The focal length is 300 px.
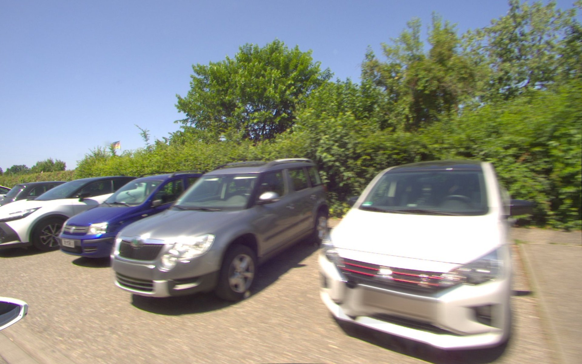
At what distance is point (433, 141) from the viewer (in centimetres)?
706

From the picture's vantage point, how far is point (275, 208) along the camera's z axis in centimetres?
434

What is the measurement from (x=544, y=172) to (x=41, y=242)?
10.6 m

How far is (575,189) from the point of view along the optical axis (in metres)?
5.46

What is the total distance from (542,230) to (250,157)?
771cm

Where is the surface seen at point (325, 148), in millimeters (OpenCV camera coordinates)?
(933, -1036, 8170)

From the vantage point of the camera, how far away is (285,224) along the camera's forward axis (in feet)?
14.7

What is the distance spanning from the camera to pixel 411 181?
14.4 feet

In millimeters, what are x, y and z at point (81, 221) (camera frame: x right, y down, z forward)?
(-3709, 577, 5272)

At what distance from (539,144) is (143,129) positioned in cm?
1517

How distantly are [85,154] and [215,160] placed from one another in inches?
440

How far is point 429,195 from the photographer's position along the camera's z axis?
168 inches

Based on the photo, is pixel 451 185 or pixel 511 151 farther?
pixel 511 151

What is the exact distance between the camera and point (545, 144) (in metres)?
5.89

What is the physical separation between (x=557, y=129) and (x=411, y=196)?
11.4 feet

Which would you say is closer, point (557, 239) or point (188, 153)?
point (557, 239)

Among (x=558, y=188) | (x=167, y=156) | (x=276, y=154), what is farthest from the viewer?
(x=167, y=156)

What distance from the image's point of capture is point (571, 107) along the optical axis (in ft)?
17.2

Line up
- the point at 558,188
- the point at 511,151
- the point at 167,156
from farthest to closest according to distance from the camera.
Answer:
the point at 167,156, the point at 511,151, the point at 558,188

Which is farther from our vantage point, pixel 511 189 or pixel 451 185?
pixel 511 189

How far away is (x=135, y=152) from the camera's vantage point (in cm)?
1602

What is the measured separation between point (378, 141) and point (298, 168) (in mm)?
3090

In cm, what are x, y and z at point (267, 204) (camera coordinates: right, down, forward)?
(-33, 23, 419)
